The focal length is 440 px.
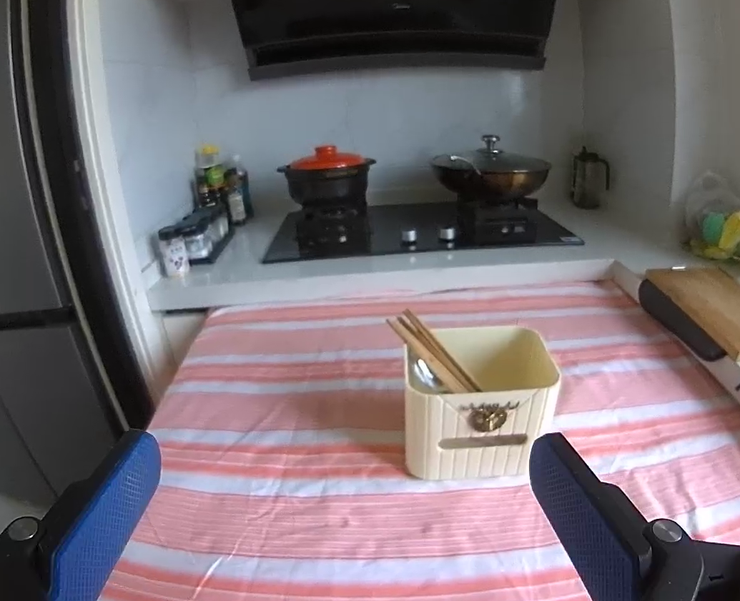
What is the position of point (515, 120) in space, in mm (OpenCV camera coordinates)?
(471, -573, 1275)

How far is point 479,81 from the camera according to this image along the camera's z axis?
4.020 ft

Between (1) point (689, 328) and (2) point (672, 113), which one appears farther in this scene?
(2) point (672, 113)

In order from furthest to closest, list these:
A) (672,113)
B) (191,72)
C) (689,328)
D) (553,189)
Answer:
(553,189) > (191,72) > (672,113) > (689,328)

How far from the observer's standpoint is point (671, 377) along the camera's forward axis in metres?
0.569

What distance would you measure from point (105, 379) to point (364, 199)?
0.781 meters

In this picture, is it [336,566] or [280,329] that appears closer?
[336,566]

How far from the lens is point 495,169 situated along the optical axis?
0.960 m

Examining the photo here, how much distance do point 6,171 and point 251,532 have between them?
0.867 m

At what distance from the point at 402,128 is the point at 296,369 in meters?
0.909

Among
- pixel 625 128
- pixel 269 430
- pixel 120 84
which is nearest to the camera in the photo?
pixel 269 430

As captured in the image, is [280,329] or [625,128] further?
[625,128]

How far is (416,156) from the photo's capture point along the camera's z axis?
1.320 meters

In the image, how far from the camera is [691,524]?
339mm

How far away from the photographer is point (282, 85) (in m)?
1.213

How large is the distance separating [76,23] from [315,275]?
70.2 cm

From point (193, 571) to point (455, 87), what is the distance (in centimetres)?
135.0

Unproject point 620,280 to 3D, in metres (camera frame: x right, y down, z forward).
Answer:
(0.541, -0.045, 0.841)

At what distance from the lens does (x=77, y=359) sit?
859 millimetres

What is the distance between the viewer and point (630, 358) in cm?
62.4

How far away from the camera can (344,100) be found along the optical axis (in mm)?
1244

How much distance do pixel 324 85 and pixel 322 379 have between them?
3.162 ft

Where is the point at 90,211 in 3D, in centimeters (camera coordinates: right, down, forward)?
(-53.1, -17.5, 71.2)
